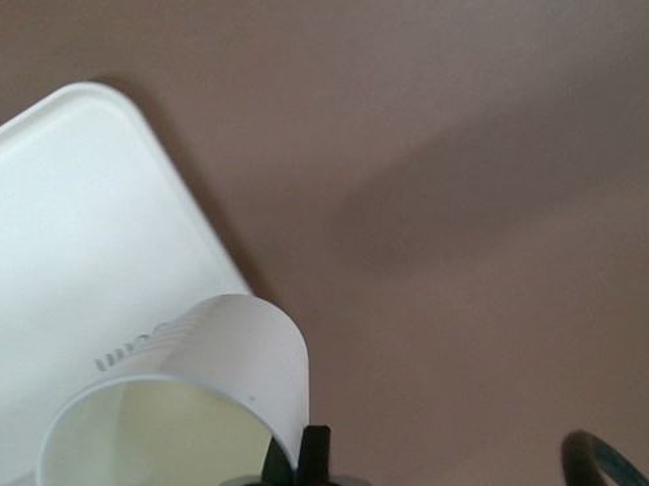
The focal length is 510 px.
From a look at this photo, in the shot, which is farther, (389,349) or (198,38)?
(389,349)

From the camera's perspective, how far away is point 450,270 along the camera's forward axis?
1.052 feet

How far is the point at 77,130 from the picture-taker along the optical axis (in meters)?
0.30

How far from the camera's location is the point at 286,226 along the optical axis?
1.040 feet

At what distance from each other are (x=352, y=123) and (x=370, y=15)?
0.193ft

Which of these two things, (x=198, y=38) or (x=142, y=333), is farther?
(x=142, y=333)

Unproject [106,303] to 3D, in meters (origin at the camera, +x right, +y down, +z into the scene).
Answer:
(-0.139, 0.039, 0.326)

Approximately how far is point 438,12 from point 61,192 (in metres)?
0.24

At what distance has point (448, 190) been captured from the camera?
0.31 m

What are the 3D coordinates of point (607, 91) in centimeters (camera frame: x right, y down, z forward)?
(16.2, -8.7, 29.2)

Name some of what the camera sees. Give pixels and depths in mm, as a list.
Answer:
- tray (35, 271): 322 mm

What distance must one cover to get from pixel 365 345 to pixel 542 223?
5.32 inches

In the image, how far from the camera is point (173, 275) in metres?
0.32

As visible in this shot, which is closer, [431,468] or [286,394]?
[286,394]

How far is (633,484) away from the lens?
32.2 cm

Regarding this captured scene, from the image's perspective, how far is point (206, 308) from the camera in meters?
0.20

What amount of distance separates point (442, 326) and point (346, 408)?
0.285 ft

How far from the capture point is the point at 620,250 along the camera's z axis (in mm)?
314
